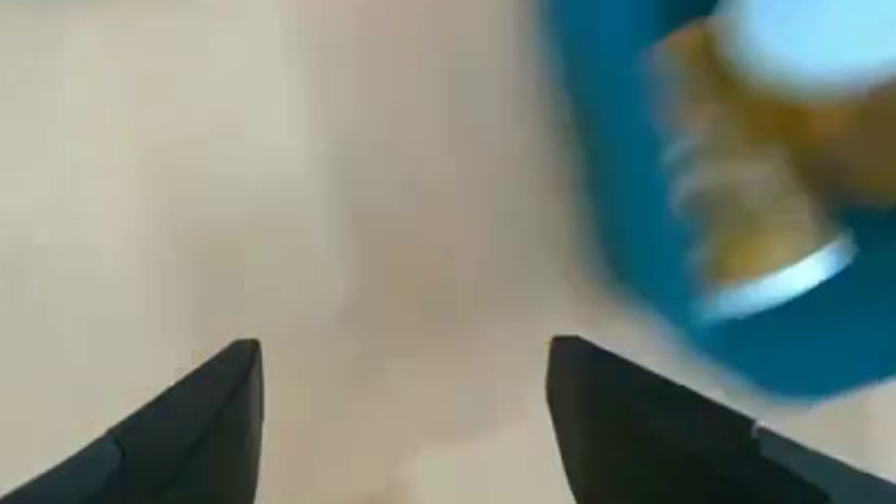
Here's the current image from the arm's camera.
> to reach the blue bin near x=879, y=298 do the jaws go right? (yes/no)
yes
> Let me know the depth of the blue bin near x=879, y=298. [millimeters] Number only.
170
